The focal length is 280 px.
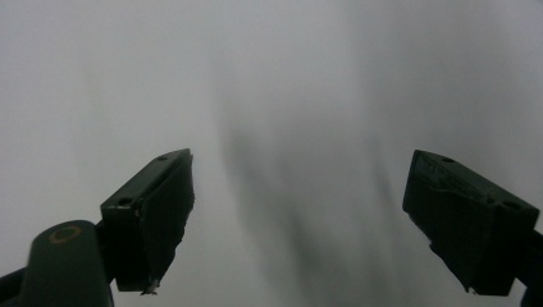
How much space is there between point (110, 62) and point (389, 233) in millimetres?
152

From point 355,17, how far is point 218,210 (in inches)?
4.16

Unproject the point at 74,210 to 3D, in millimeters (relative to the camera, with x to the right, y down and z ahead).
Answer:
(-98, 29, 138)

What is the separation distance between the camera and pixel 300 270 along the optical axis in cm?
12.6

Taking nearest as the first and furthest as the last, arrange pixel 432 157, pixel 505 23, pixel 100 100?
pixel 432 157 < pixel 505 23 < pixel 100 100

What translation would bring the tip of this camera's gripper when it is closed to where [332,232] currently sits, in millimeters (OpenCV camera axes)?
(18, 29, 12)

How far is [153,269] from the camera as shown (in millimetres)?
67

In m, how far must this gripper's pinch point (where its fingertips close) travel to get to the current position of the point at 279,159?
0.015

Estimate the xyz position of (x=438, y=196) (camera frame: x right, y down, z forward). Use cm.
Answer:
(4.8, 1.2, 7.9)

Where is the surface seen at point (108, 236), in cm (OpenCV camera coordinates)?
(-3.7, 1.9, 6.3)

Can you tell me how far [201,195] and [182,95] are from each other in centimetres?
4.8

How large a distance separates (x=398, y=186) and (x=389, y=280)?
4.2 centimetres

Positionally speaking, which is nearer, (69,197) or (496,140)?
(496,140)

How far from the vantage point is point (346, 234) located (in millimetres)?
123

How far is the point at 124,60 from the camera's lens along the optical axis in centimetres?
13.3

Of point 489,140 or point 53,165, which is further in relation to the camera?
point 53,165

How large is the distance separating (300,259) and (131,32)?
0.132 metres

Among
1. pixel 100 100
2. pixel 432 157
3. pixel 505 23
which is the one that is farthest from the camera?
pixel 100 100

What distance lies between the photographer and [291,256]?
126 mm

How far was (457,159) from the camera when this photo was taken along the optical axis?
117mm

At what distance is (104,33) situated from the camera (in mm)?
133

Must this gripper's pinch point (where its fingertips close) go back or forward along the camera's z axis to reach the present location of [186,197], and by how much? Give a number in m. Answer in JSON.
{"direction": "back", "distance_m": 0.025}

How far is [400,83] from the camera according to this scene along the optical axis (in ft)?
0.390

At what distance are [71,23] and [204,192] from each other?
10.6 centimetres

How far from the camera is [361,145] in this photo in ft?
0.398

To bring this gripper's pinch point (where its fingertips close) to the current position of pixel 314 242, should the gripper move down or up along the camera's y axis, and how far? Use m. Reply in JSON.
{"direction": "down", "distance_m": 0.034}
